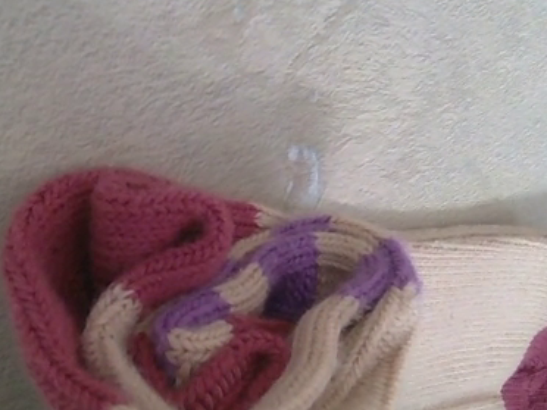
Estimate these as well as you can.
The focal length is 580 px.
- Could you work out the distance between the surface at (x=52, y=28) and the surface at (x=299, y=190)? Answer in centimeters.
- around 5.2 cm
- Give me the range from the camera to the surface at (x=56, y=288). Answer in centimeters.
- around 7.0 cm
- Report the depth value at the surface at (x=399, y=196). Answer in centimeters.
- around 12.3 cm
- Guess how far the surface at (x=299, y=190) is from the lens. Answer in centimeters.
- around 10.4 cm
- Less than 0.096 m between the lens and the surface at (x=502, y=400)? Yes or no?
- no
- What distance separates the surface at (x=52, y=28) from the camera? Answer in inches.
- around 2.6 in
